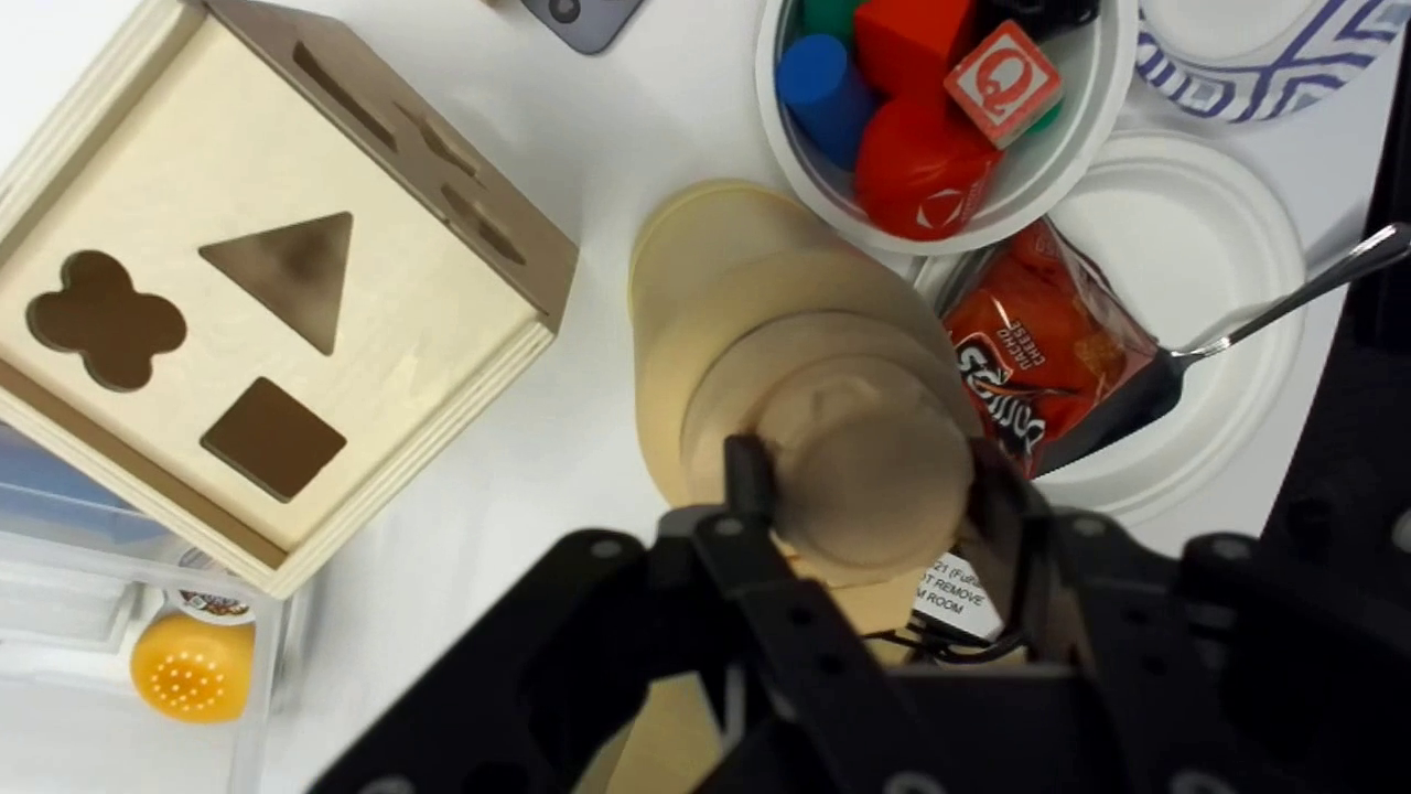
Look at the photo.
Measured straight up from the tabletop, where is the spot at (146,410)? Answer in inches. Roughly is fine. 5 inches.
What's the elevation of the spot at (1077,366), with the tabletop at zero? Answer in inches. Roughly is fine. 2 inches.
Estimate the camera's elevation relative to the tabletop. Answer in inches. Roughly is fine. 15 inches.
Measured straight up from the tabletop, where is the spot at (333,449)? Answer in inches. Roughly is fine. 5 inches.
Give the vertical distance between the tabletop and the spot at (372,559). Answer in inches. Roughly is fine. 0 inches.
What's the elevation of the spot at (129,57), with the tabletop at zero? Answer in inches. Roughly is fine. 6 inches.
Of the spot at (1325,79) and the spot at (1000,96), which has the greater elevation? The spot at (1000,96).
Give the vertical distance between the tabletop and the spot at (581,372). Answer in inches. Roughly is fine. 0 inches.
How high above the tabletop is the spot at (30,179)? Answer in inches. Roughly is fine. 6 inches.
